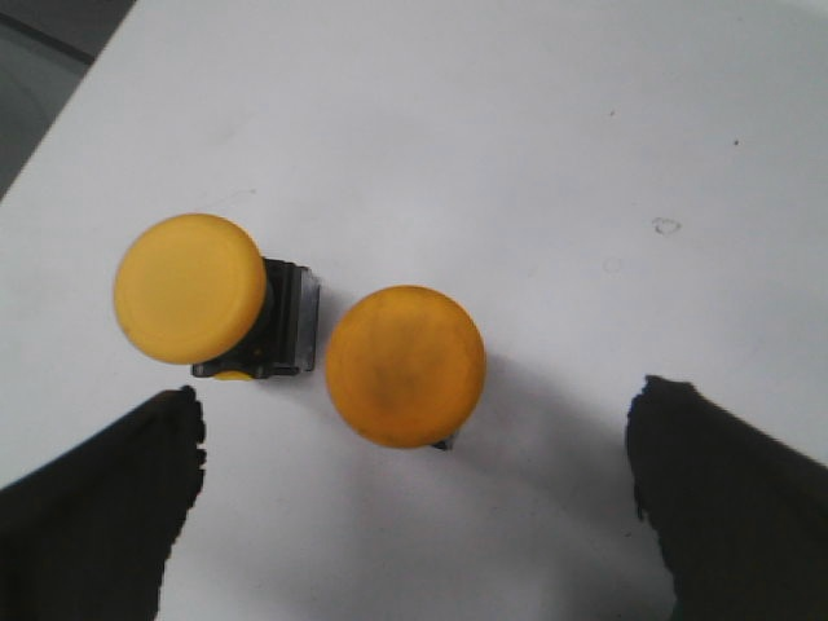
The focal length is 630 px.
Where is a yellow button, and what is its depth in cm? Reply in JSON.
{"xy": [406, 355], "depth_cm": 14.7}
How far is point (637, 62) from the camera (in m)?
0.241
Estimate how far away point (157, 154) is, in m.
0.251
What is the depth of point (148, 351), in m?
0.154
